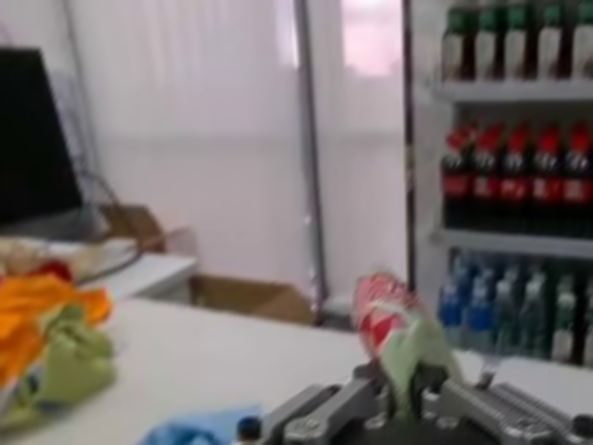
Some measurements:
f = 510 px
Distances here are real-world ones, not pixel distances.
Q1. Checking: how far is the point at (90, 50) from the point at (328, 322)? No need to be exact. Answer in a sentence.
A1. Going straight from the point at (90, 50) to the point at (328, 322) covers 1.6 meters.

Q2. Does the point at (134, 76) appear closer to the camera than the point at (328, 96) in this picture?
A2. no

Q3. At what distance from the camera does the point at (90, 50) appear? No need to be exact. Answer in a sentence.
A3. The camera depth at the point at (90, 50) is 2.5 meters.

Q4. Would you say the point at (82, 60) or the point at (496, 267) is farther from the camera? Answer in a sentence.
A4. Between the point at (82, 60) and the point at (496, 267), the greater distance from the camera belongs to the point at (82, 60).

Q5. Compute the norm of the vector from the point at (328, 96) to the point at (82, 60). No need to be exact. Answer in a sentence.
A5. The 3D distance between the point at (328, 96) and the point at (82, 60) comes to 1.2 meters.

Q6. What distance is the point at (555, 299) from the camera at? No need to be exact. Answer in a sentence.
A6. The point at (555, 299) lies at roughly 1.2 meters from the camera.

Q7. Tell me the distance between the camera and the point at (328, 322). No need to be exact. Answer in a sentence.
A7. The camera is separated from the point at (328, 322) by 2.2 meters.

